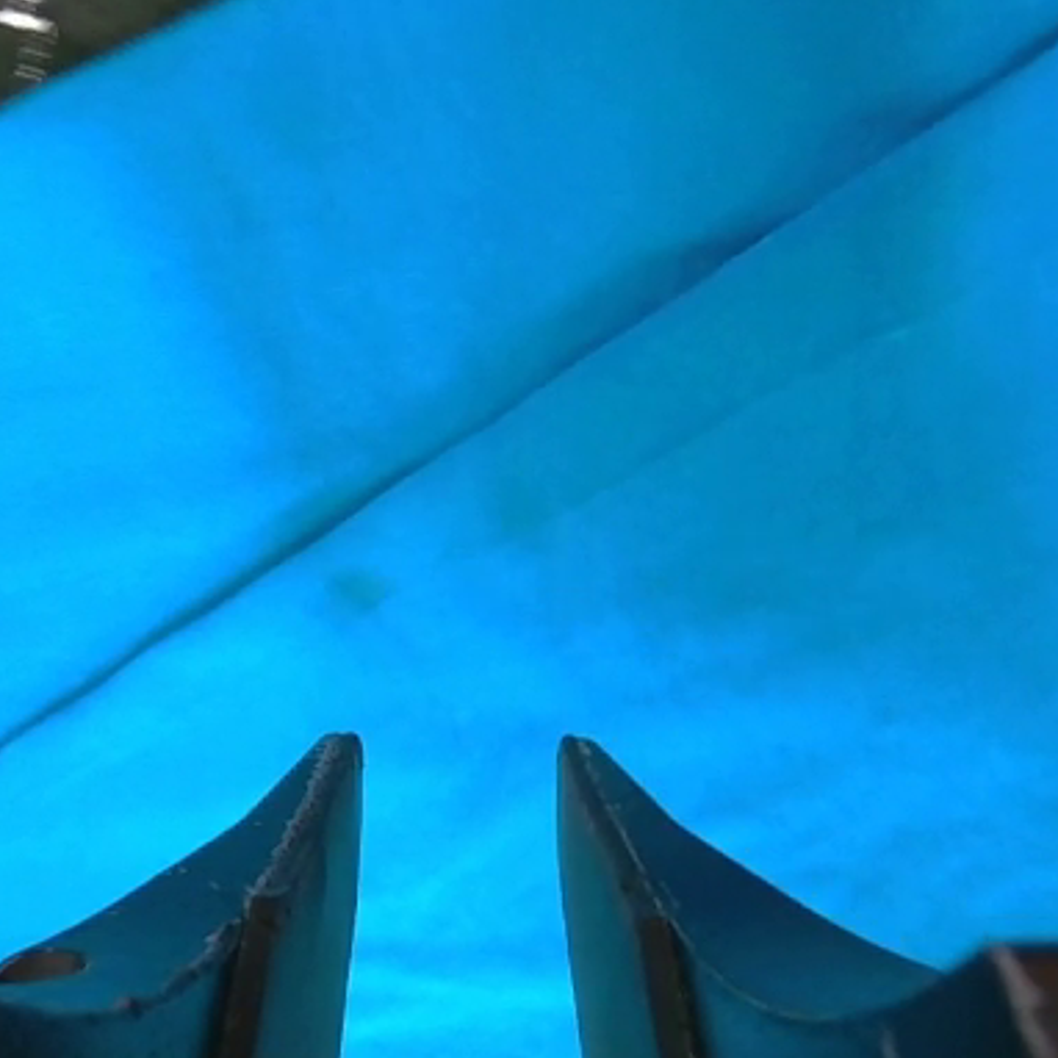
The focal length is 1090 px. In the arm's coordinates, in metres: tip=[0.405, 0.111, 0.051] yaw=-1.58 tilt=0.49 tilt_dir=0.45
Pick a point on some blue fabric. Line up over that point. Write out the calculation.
Blue fabric: at (718, 361)
Going straight down, the gripper lands at: (504, 655)
Gap right in the image ≈ 0.030 m
Gap up in the image ≈ 0.049 m
Image right, in the arm's axes = (cos(yaw), sin(yaw)) = (cos(-1.58), sin(-1.58)) = (-0.009, -1.000)
Image up, in the arm's axes = (-sin(yaw), cos(yaw)) = (1.000, -0.009)
Move = gap right * image right + gap up * image up = 0.030 * (-0.009, -1.000) + 0.049 * (1.000, -0.009) = (0.049, -0.030) m
New position = tip + move = (0.405, 0.111) + (0.049, -0.030) = (0.454, 0.081) m
Length of the move = sqrt(0.049^2 + (-0.030)^2) = 0.057 m
Already lined up (within 0.02 m)? 0.057 >= 0.02, so no
